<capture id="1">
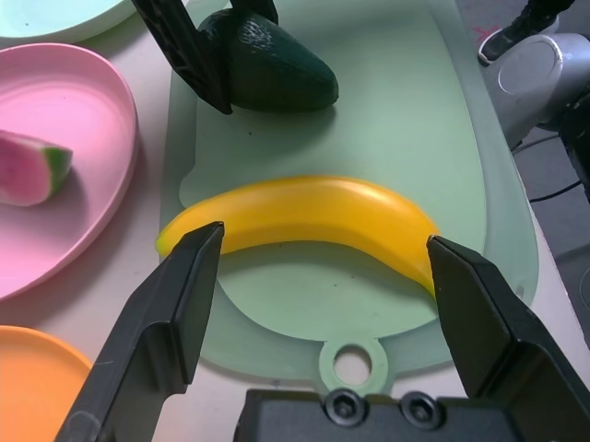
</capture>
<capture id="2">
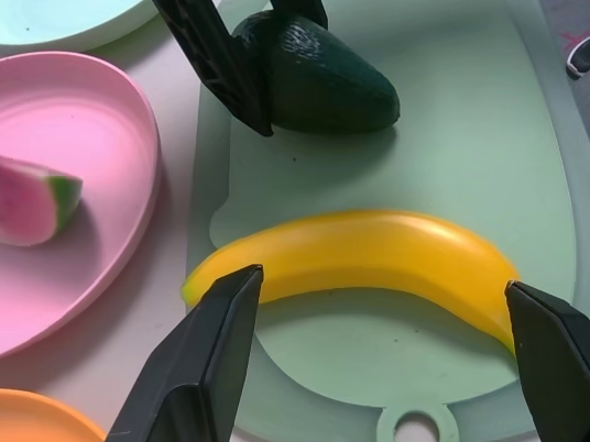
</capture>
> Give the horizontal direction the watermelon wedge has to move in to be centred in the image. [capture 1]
Right
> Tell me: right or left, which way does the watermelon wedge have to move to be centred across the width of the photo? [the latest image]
Right
